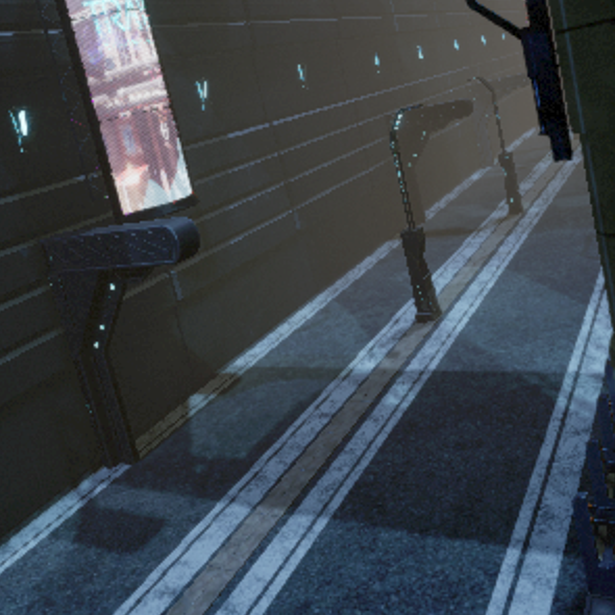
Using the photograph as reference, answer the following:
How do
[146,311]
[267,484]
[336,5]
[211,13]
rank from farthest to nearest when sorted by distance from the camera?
[336,5] → [211,13] → [146,311] → [267,484]

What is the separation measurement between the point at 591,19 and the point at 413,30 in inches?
1100

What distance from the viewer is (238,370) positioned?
1798cm

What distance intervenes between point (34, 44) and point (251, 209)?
7833 millimetres

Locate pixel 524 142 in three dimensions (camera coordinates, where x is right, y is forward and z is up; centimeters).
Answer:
(1471, 4416, 1132)

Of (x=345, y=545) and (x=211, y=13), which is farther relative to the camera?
(x=211, y=13)

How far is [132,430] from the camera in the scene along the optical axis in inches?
617

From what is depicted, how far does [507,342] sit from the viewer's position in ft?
51.8

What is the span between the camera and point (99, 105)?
48.1ft

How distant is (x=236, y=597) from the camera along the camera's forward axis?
10.2m

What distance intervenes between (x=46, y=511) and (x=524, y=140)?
40.4 metres

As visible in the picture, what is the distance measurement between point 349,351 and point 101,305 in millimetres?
6735

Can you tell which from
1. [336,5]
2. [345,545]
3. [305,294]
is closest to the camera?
[345,545]

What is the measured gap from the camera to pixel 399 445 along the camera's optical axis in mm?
12849

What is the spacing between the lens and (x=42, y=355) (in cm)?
1335

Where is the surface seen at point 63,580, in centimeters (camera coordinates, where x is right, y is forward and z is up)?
(-387, 1147, -419)

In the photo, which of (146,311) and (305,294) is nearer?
(146,311)

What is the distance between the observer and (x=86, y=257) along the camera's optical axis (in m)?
12.6

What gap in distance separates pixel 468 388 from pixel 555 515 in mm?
4228

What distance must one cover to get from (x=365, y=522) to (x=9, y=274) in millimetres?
7785

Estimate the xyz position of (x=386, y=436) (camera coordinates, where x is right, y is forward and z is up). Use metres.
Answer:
(1.48, 13.21, -2.31)

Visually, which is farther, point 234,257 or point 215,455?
point 234,257

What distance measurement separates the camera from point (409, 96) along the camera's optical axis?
29785 millimetres
